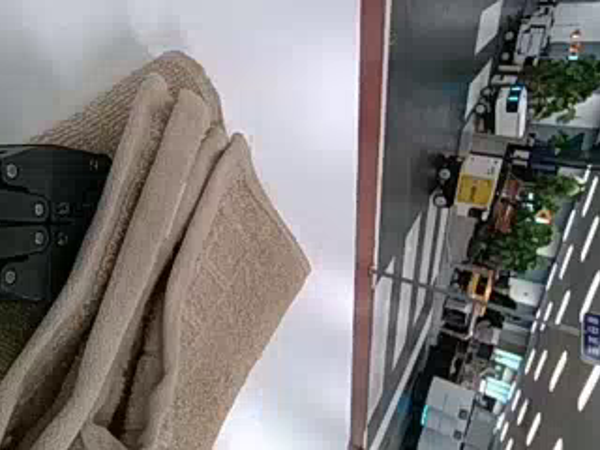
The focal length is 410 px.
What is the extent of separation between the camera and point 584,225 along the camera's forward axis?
7947 mm

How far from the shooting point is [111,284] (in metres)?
0.166

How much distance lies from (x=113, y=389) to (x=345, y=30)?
0.360 meters

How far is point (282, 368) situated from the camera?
45.7 centimetres

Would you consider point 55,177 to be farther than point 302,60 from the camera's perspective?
No

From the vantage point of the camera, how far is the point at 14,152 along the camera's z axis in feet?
0.470

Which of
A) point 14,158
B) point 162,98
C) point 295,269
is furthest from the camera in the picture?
point 295,269

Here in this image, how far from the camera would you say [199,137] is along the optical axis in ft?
0.633

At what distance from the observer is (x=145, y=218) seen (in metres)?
0.173

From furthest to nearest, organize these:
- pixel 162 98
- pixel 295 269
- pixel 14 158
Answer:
pixel 295 269
pixel 162 98
pixel 14 158

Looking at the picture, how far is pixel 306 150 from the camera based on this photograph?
383 mm

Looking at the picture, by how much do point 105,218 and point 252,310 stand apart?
0.531 feet

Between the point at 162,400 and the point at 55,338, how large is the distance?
71 mm

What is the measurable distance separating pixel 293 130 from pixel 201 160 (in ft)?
0.514

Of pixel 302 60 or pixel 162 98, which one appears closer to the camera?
pixel 162 98

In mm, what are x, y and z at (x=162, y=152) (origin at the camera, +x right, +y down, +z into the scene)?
(-63, -33, 180)

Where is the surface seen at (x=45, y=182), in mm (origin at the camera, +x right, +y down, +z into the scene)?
(-102, -17, 155)

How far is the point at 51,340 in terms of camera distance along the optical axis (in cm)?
15.3

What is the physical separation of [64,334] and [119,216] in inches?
2.08

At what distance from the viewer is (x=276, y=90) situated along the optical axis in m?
0.323

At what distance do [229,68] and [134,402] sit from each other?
215 mm

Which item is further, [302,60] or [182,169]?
[302,60]

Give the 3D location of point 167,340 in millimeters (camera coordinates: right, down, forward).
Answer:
(-68, 59, 203)
